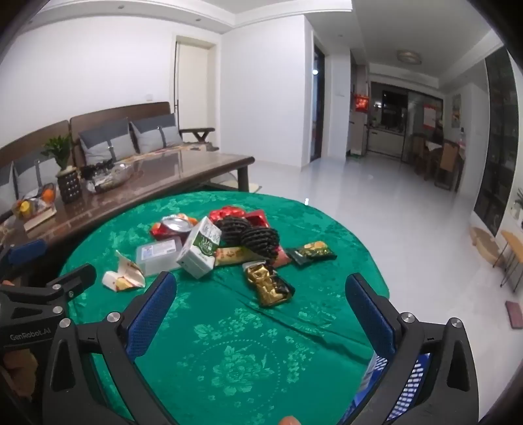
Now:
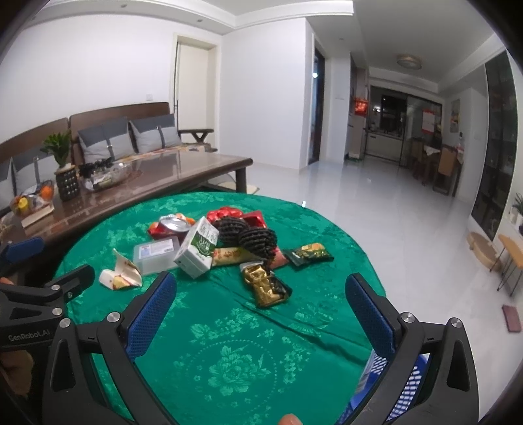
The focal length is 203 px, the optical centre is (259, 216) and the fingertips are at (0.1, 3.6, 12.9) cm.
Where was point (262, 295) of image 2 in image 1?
[265, 295]
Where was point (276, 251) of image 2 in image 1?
[279, 250]
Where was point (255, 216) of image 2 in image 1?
[258, 215]
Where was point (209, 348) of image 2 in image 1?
[212, 349]
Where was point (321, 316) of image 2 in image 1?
[324, 315]
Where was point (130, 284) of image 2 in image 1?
[133, 286]
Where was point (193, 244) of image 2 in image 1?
[195, 244]
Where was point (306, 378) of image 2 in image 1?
[309, 378]
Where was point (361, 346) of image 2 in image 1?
[363, 345]
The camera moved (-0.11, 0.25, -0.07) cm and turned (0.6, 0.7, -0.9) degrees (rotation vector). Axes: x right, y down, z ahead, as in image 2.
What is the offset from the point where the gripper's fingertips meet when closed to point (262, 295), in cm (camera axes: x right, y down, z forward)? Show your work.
Same point in image 1: (265, 295)
Lens distortion: small
Without the rotation = (265, 295) rotated by (-0.6, -0.7, 0.9) degrees = (261, 298)
Disparity in y = 298 - 295 = 3 px, too small to triangulate
Estimated depth: about 26.0 cm
Right of the camera: about 0.4 cm
Down from the camera: about 10.7 cm
From the fingertips = (right, down, depth) - fingertips = (0.4, 10.7, 26.0) - (0.1, 3.6, 12.9) = (0.3, 7.1, 13.1) cm
Between the fingers? no
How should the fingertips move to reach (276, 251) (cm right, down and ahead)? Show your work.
Same point in image 1: (279, 250)
Lens distortion: small
Without the rotation = (279, 250) rotated by (-0.6, -0.7, 0.9) degrees = (276, 252)
Disparity in y = 252 - 251 = 1 px, too small to triangulate
Estimated depth: about 34.3 cm
Right of the camera: about 3.0 cm
Down from the camera: about 6.0 cm
From the fingertips = (right, down, depth) - fingertips = (3.0, 6.0, 34.3) - (0.1, 3.6, 12.9) = (2.9, 2.4, 21.4) cm
Between the fingers? no
